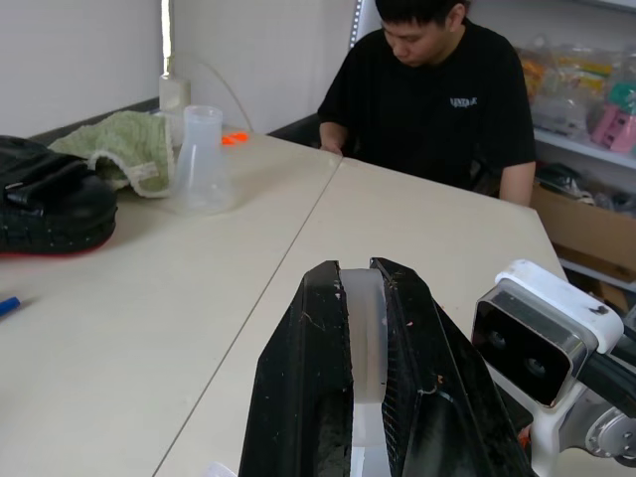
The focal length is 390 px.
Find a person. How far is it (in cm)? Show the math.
Pixel: (427, 89)
Endpoints: (343, 61), (529, 112)
Apparent size = √((529 − 343)² + (112 − 61)²) = 193 px
True size ≈ 48.4 cm
Depth = focal length × true size ÷ apparent size = 390 × 48.4 ÷ 193 = 97.8 cm
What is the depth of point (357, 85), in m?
1.038
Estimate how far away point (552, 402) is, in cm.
15.3
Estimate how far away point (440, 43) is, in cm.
85.3
